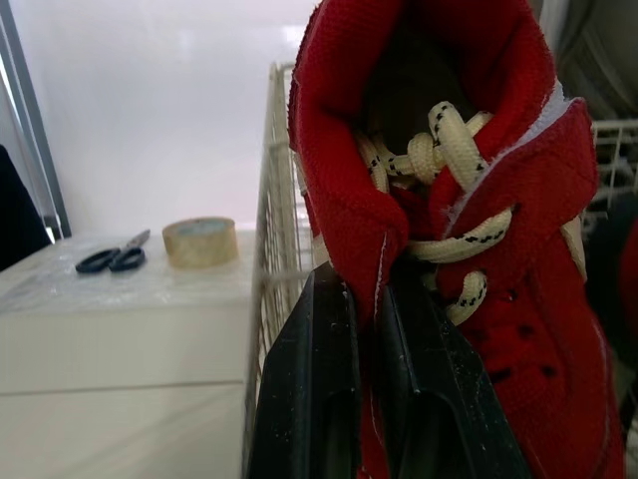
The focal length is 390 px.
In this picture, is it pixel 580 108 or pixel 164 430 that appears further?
pixel 164 430

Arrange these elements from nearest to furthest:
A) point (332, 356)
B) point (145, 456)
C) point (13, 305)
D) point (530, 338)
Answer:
1. point (332, 356)
2. point (530, 338)
3. point (145, 456)
4. point (13, 305)

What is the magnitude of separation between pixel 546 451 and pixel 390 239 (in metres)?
0.063

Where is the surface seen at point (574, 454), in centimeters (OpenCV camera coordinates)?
(5.8, 4.9, 8.9)

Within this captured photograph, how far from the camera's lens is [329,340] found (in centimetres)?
6.4

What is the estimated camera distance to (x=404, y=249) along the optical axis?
0.261 ft

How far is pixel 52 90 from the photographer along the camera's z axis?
0.779 metres

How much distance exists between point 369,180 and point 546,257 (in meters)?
0.043

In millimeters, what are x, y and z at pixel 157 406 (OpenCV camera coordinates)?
(-113, 115, 268)

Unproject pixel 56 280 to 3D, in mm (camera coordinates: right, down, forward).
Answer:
(-335, 52, 490)

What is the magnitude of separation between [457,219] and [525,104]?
0.025m

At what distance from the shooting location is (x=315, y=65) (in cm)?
7.3

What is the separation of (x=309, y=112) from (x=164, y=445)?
238 mm

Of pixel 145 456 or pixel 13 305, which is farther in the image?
pixel 13 305

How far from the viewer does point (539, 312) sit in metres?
0.087

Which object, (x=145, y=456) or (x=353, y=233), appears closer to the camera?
(x=353, y=233)

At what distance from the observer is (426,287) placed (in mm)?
74

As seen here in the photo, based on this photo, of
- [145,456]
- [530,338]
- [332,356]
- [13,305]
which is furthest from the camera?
[13,305]

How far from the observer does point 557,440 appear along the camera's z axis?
0.088 metres

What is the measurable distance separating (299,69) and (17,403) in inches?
13.10

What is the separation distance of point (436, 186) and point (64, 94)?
0.932 m

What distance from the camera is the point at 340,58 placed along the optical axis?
0.072 meters

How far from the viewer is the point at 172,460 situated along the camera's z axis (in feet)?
0.742
